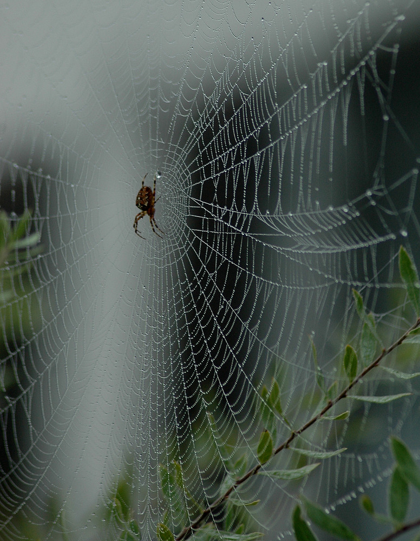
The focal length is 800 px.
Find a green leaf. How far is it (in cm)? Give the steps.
Pixel: (173, 492)
Edge pixels: (165, 466), (182, 522)
Span in pixels = sqrt((182 - 165)^2 + (522 - 466)^2) = 59 px
Actual span ≈ 2.8 cm
Depth = focal length * actual span / span in pixels = 800 * 2.8 / 59 = 38.0 cm
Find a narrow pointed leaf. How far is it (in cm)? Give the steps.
Pixel: (289, 472)
Edge pixels: (258, 474), (319, 464)
Span in pixels = sqrt((319 - 258)^2 + (474 - 464)^2) = 62 px
Actual span ≈ 2.6 cm
Depth = focal length * actual span / span in pixels = 800 * 2.6 / 62 = 33.5 cm
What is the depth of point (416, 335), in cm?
32.3
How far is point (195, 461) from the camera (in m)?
0.558
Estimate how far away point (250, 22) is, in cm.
51.7
